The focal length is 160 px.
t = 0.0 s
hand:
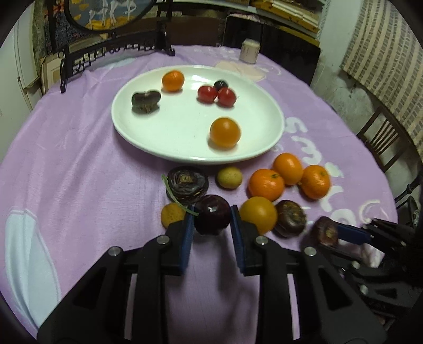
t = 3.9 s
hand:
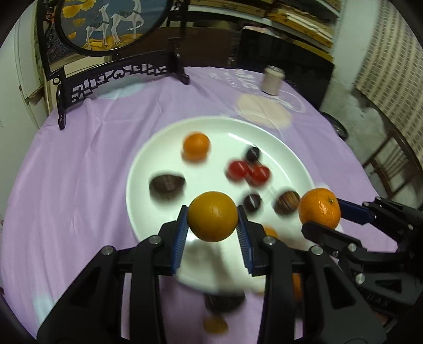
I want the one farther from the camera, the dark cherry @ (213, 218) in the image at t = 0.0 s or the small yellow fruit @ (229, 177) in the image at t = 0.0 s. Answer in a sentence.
Of the dark cherry @ (213, 218) in the image at t = 0.0 s and the small yellow fruit @ (229, 177) in the image at t = 0.0 s, the more remote from the camera is the small yellow fruit.
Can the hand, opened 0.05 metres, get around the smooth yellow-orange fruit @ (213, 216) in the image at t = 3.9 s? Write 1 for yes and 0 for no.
1
